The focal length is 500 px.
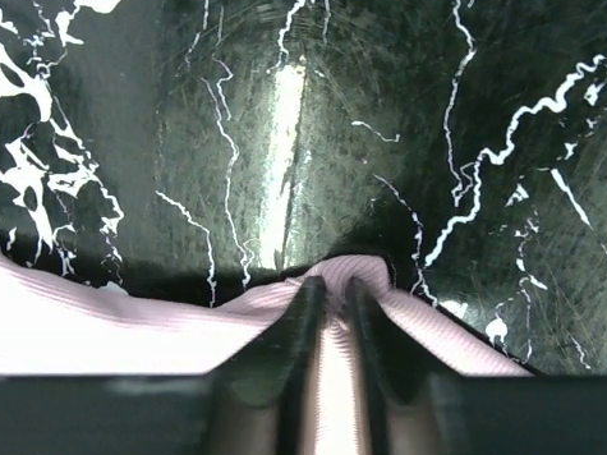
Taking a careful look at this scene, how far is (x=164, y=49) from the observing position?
0.467 ft

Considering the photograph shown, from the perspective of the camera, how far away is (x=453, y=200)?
0.431 feet

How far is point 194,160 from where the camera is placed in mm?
154

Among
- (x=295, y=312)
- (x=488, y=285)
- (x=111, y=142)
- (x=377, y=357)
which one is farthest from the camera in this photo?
(x=111, y=142)

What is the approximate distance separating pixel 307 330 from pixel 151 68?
9.0 centimetres

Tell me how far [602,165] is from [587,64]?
0.02 metres

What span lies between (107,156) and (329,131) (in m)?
0.07

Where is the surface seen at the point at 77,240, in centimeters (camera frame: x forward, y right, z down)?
(18.4, -8.0, 0.5)

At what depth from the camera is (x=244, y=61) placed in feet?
0.45

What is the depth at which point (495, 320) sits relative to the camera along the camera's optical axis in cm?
14.1

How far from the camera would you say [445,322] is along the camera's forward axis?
145mm

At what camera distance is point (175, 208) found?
0.16 m

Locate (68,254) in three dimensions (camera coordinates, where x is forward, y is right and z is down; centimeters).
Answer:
(18.8, -8.6, 1.0)

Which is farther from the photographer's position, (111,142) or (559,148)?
(111,142)

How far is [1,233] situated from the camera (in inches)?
7.69

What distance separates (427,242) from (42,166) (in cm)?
13.1

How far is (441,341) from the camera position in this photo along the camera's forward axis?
0.14 meters

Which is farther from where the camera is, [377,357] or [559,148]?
[559,148]

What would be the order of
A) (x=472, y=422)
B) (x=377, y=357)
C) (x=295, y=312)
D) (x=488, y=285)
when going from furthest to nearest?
(x=488, y=285), (x=295, y=312), (x=377, y=357), (x=472, y=422)

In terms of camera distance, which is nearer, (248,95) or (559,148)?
(559,148)

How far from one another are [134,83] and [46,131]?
0.132ft

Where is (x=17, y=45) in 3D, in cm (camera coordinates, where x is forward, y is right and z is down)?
(15.8, -8.8, -5.6)
